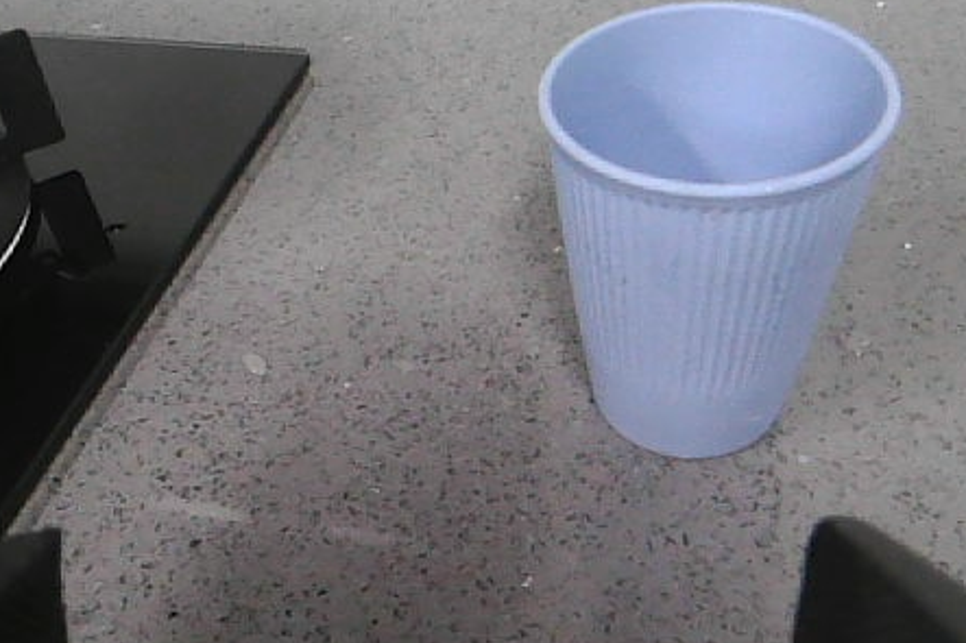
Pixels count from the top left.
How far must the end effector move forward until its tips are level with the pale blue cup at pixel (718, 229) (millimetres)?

123 millimetres

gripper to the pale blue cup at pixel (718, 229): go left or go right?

right

